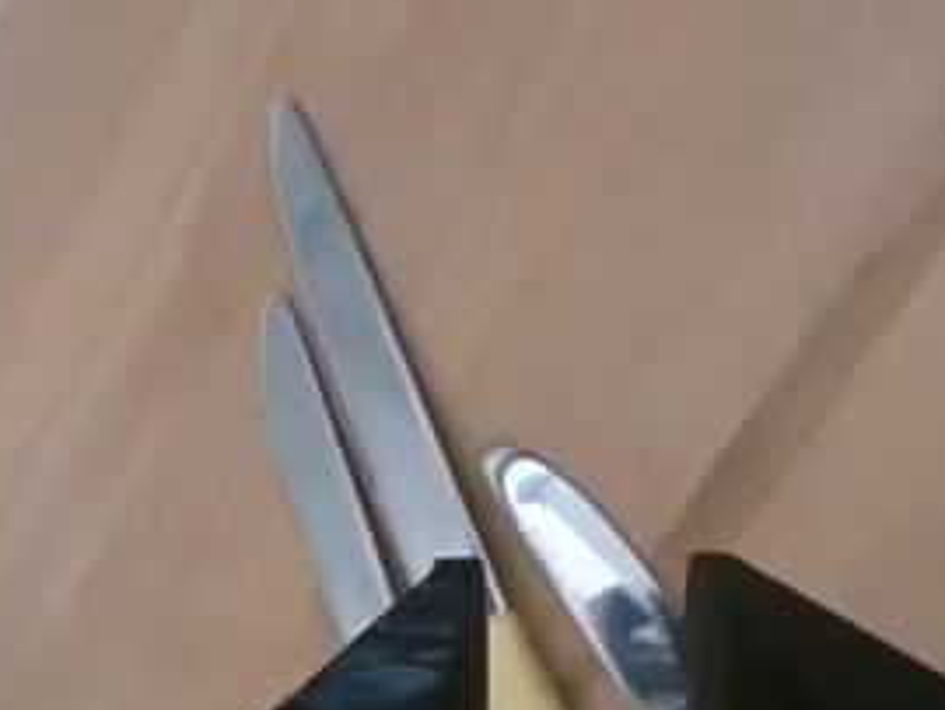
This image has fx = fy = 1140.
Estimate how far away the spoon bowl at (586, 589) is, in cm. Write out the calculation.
Actual size ≈ 1.6 cm
Edge pixels: (585, 635), (660, 585)
Size in pixels = √((660 − 585)² + (635 − 585)²) = 90 px
Depth = focal length × actual size / size in pixels = 1140 × 1.6 / 90 = 20.3 cm
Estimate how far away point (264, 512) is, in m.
0.225
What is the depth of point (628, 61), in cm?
19.7
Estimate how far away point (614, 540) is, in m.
0.197
